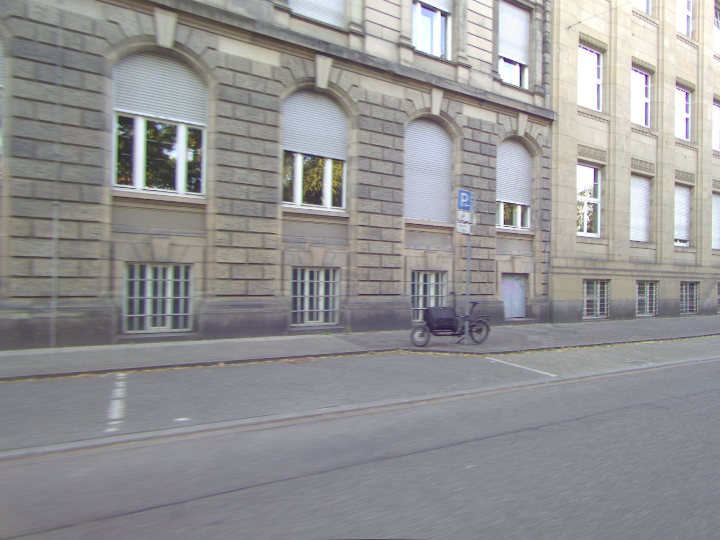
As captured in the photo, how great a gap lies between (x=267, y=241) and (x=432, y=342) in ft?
14.3

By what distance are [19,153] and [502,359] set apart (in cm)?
956

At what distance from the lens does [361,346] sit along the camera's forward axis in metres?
9.08

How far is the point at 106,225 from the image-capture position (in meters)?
9.01

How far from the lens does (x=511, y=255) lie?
14229mm

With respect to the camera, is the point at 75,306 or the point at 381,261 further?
the point at 381,261

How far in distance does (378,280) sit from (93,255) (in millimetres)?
6412

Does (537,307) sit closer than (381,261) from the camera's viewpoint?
No

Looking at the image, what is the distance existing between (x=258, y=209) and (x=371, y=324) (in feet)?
12.9

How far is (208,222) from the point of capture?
32.4ft

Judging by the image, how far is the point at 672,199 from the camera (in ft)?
63.1

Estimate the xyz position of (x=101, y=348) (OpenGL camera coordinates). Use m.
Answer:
(-4.68, -1.37, -8.22)

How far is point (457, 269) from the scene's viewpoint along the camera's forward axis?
13.1 metres

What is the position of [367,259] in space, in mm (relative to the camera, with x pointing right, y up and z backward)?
(201, 262, -11594)

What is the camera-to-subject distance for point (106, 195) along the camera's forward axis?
901 centimetres

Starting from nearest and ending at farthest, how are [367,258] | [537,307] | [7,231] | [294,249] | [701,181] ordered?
[7,231]
[294,249]
[367,258]
[537,307]
[701,181]

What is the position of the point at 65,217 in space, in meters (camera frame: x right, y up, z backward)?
(-5.50, 0.94, -8.54)

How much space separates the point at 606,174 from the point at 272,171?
12967 mm

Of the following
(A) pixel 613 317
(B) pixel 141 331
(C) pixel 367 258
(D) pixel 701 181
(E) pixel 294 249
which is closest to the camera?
(B) pixel 141 331

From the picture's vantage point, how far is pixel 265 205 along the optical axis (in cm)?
1036

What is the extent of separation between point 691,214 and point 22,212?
78.9ft

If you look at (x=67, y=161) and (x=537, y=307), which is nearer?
(x=67, y=161)

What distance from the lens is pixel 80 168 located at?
8656mm
